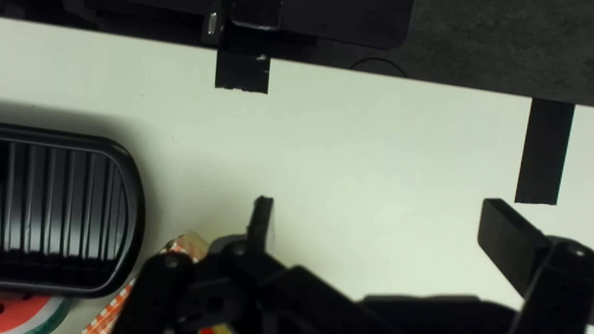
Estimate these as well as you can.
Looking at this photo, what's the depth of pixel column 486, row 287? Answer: 43.0 centimeters
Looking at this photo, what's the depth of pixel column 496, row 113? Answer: 39.2 centimeters
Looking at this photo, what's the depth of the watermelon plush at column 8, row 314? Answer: 34.1 centimeters
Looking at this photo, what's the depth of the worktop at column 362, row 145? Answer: 38.3 centimeters
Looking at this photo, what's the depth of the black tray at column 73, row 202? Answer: 36.3 centimeters
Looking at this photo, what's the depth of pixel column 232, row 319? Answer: 11.7 centimeters
